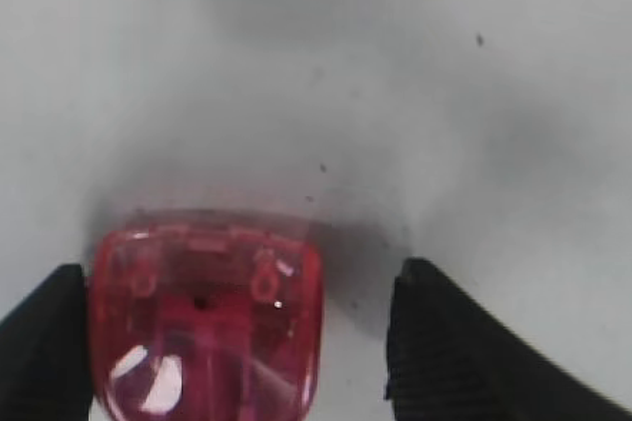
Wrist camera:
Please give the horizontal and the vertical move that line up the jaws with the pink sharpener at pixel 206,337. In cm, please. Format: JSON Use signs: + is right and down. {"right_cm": -0.5, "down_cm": 0.0}
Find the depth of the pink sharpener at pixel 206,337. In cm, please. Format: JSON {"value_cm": 10.9}
